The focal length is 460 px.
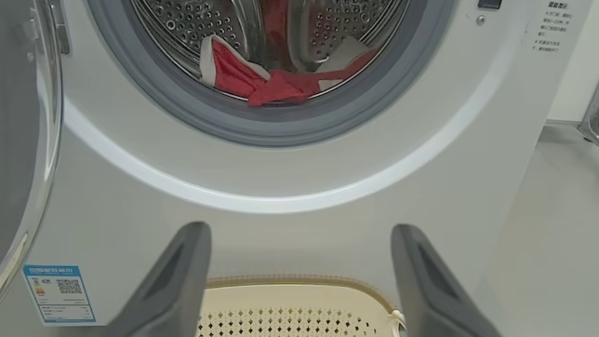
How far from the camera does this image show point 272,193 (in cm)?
48.7

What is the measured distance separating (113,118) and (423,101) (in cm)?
29.4

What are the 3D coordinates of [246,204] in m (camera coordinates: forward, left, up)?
(0.481, 0.056, -0.038)

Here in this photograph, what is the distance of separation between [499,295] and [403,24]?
47.5 cm

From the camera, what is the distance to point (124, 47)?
1.293 feet

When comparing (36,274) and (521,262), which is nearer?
(36,274)

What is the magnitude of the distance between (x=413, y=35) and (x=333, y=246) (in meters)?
0.241

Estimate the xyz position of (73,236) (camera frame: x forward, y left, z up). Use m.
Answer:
(0.484, 0.237, -0.072)

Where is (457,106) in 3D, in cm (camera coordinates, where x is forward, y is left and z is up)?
(44.1, -15.2, 6.0)

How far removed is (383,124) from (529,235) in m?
0.523

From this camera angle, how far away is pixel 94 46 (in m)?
0.392

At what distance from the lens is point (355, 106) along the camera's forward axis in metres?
0.432

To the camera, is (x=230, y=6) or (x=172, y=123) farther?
(x=230, y=6)

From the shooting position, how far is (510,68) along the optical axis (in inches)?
16.03

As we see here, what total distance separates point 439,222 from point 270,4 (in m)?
0.416

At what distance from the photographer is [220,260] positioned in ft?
1.681

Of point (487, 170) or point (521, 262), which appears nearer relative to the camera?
point (487, 170)

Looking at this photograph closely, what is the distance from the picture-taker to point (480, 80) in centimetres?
42.8

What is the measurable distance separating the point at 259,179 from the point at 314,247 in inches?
3.98

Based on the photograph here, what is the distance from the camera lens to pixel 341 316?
519mm

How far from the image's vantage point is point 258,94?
491 mm
